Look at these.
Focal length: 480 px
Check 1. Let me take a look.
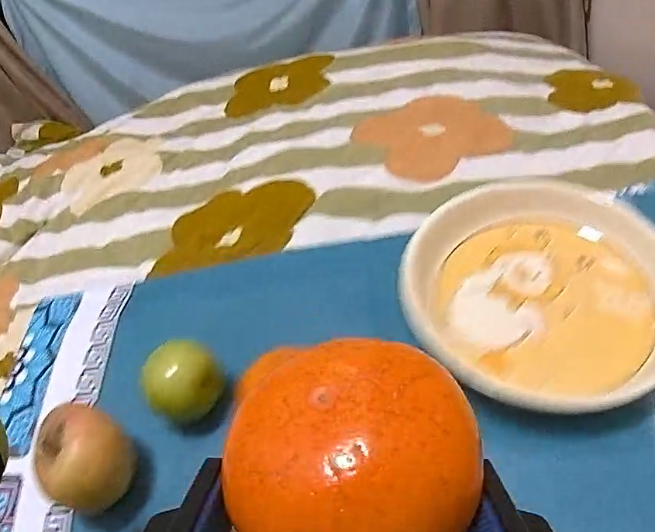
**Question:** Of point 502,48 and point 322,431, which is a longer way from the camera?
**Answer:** Point 502,48.

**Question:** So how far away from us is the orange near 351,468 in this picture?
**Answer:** Around 8.0 centimeters.

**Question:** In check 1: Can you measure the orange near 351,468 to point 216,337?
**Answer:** Around 28.8 centimeters.

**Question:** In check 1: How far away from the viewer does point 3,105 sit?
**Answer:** Around 140.1 centimeters.

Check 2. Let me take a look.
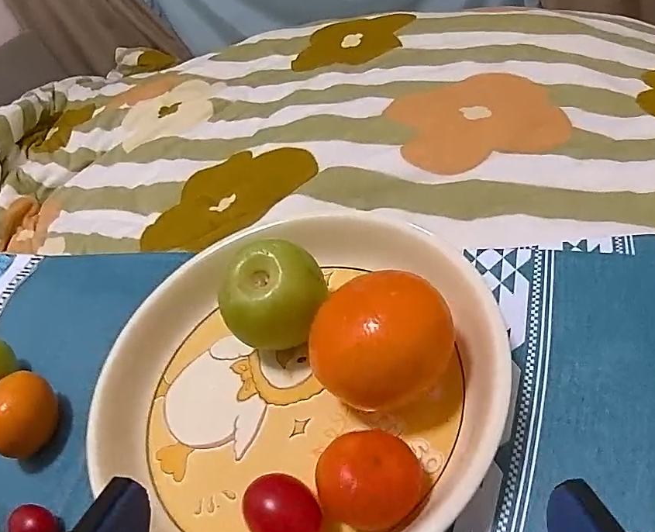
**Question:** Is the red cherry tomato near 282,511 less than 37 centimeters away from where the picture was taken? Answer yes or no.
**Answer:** Yes.

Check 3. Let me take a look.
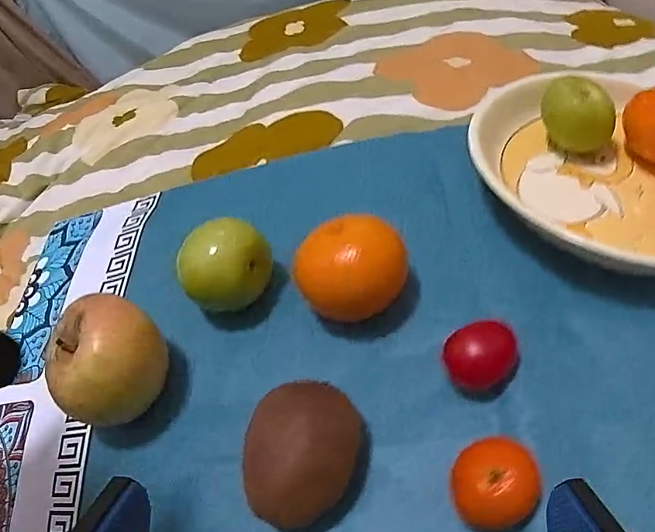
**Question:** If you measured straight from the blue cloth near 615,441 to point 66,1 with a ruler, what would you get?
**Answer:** Around 179.2 centimeters.

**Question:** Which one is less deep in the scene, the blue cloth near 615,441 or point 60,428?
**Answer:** The blue cloth near 615,441.

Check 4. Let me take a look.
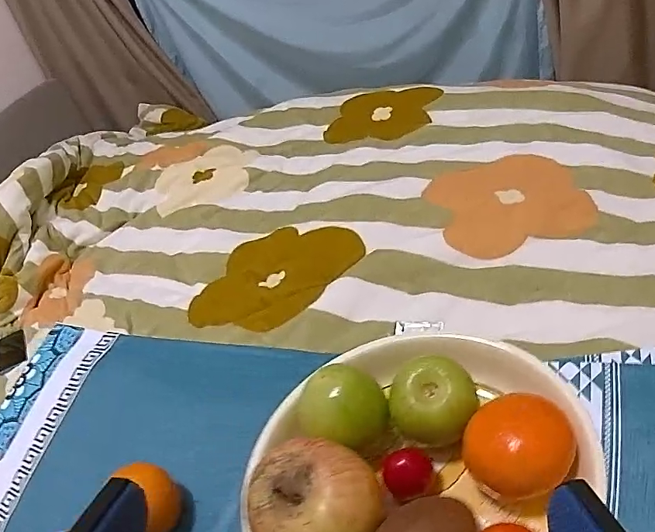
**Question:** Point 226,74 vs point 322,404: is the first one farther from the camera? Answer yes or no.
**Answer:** Yes.

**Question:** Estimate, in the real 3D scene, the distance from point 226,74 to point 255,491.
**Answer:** Around 164.5 centimeters.

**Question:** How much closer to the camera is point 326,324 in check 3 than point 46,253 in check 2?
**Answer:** 59.5 centimeters.

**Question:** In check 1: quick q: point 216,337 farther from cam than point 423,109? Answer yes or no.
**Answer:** No.

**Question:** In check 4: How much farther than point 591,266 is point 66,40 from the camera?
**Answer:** Around 89.0 centimeters.

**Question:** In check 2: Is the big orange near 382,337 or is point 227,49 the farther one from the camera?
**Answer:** Point 227,49.

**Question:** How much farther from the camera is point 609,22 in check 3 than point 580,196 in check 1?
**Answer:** 46.0 centimeters.

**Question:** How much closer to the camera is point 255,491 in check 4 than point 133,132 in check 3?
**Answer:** 71.8 centimeters.

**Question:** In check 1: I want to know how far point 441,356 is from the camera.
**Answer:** Around 25.7 centimeters.

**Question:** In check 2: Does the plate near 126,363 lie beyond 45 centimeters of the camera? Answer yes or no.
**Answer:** No.

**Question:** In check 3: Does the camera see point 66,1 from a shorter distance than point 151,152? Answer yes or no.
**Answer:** No.

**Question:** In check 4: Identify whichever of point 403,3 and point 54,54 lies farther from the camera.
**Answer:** Point 54,54.

